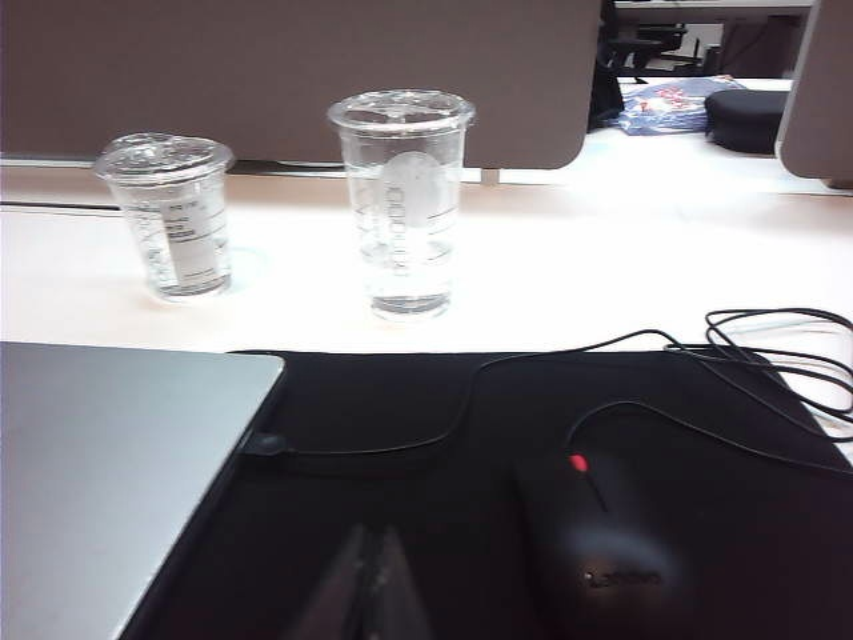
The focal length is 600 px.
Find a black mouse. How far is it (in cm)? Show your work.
Position in the image: (611, 572)
Opposite edges: (531, 559), (673, 536)
Span in pixels = sqrt((673 - 531)**2 + (559 - 536)**2) = 144 px
Actual span ~ 5.8 cm
Distance from the camera = focal length * actual span / span in pixels = 600 * 5.8 / 144 = 24.2 cm
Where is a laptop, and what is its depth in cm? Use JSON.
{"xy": [123, 439], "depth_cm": 30.6}
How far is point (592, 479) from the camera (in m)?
0.276
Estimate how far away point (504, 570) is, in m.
0.259
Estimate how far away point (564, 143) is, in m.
0.690
